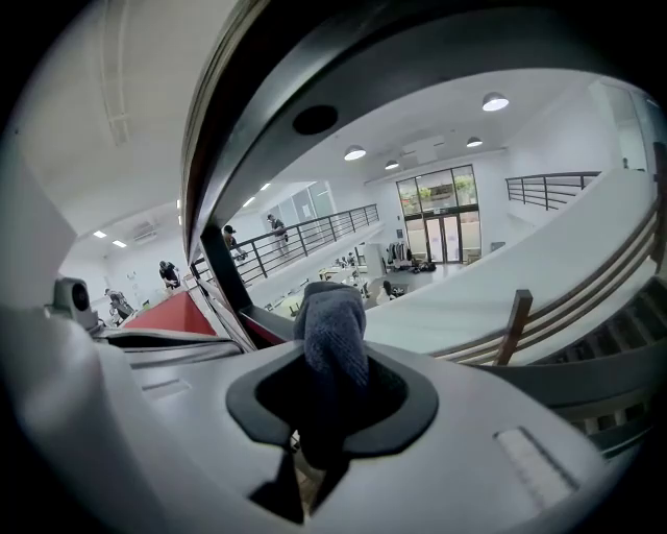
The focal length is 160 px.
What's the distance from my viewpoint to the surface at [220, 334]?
Approximately 58.0 inches.
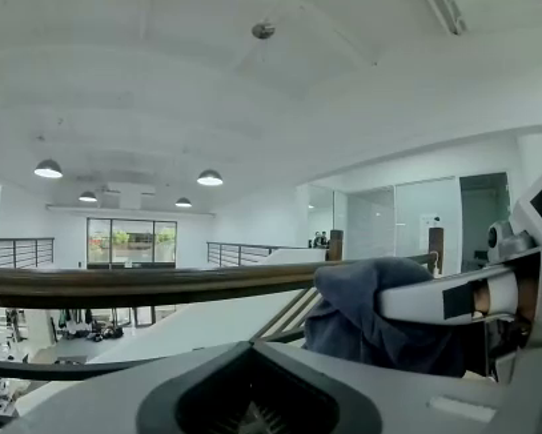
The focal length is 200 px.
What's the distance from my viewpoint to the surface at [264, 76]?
Approximately 114.2 inches.
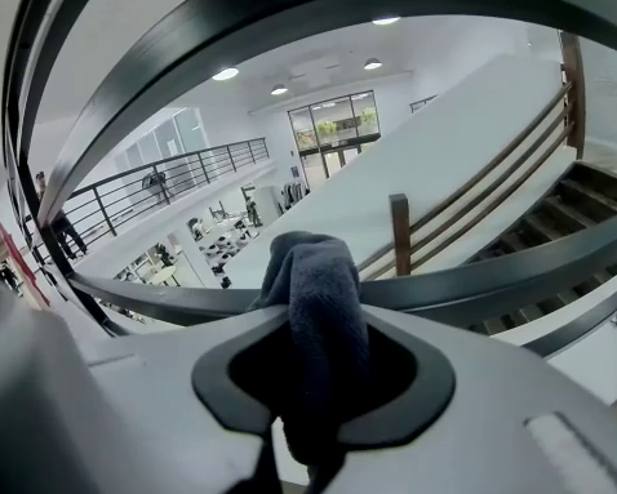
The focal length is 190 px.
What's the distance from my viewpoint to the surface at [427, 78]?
Approximately 132.4 inches.
